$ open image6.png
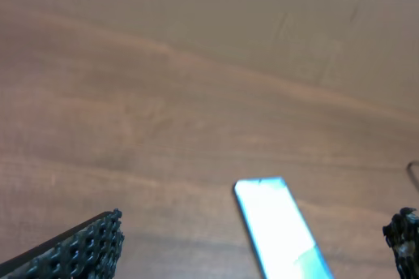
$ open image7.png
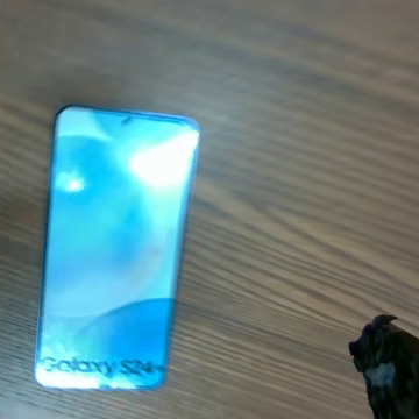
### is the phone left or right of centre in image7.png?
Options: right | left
left

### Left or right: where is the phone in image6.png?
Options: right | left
right

